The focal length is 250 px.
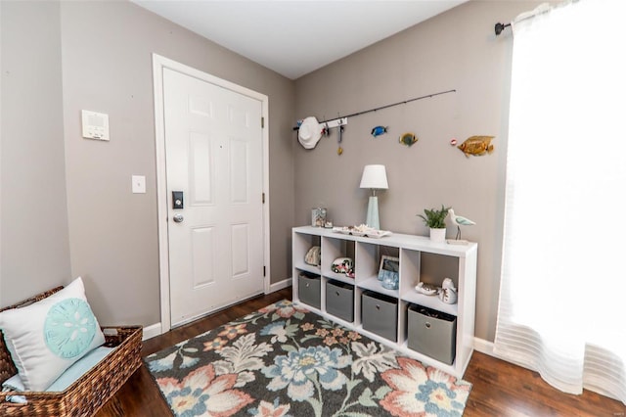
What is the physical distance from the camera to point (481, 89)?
165cm

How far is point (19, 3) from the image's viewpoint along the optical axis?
133cm

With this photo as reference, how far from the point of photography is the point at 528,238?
1468 millimetres

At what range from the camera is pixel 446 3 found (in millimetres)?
1701

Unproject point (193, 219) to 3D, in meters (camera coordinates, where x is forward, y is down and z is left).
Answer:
(2.07, 0.09, 0.99)

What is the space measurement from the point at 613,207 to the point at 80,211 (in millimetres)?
2903

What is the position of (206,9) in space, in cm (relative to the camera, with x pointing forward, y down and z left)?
(177, -139, 74)

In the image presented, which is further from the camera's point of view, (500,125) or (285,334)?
(285,334)

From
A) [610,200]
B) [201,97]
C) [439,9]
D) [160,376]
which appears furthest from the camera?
[201,97]

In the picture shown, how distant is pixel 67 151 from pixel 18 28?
637mm

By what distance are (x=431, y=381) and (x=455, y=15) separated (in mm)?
2337

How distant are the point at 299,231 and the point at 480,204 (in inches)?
55.5

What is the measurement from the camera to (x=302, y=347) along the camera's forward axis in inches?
66.9

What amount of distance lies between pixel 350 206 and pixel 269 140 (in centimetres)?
109

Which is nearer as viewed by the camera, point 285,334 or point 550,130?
point 550,130

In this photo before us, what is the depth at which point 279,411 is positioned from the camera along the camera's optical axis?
47.6 inches

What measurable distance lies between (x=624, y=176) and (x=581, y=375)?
101 cm

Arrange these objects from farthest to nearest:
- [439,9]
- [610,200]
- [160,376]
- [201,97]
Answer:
[201,97]
[439,9]
[160,376]
[610,200]

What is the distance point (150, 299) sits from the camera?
1873mm

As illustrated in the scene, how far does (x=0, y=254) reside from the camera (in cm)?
129

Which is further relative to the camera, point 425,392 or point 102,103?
point 102,103

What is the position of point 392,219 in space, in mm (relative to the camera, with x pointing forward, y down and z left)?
(2090, 93, -661)

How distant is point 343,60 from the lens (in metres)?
2.38
